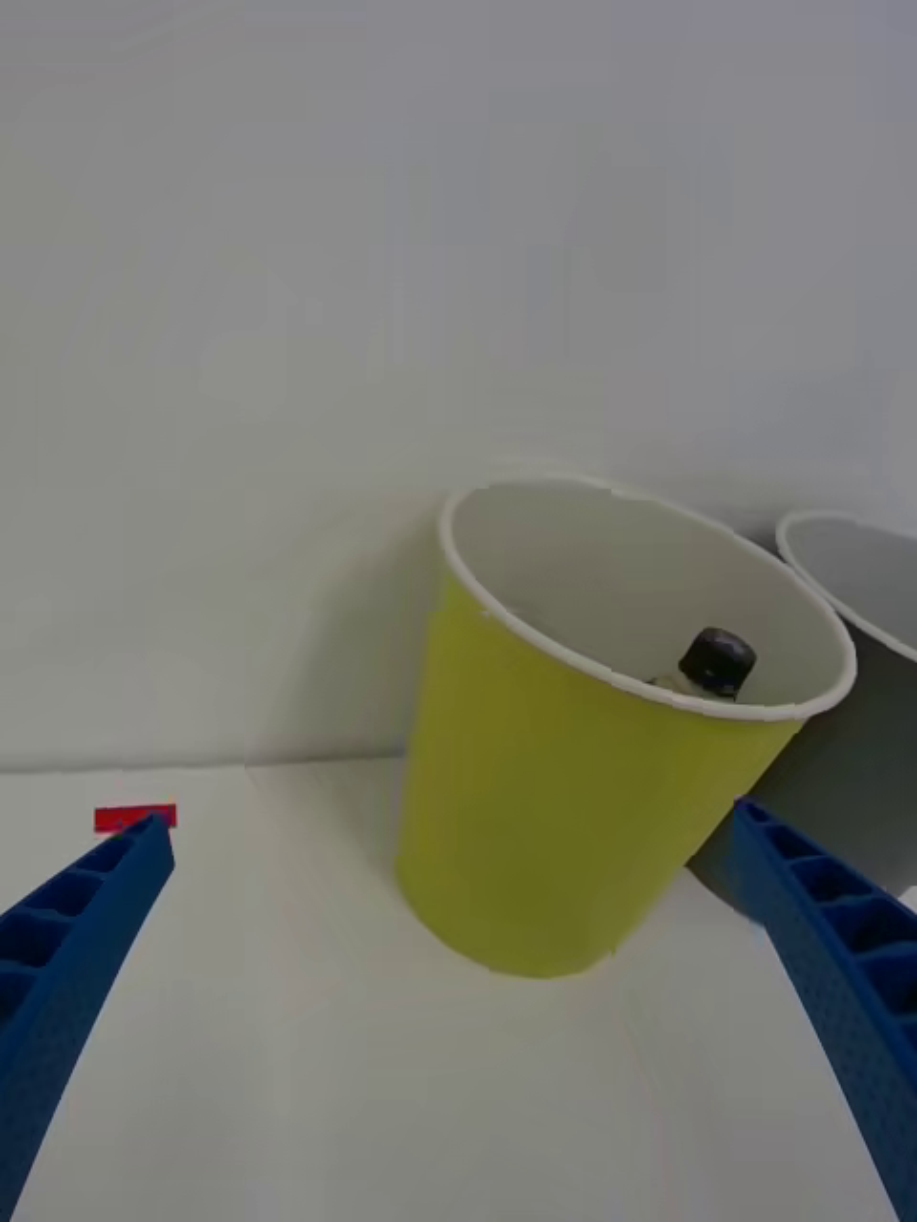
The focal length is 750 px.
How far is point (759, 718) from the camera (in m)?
0.29
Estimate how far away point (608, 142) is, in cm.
34.5
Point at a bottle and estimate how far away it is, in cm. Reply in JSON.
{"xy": [715, 663], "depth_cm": 41.1}
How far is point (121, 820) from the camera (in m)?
0.45
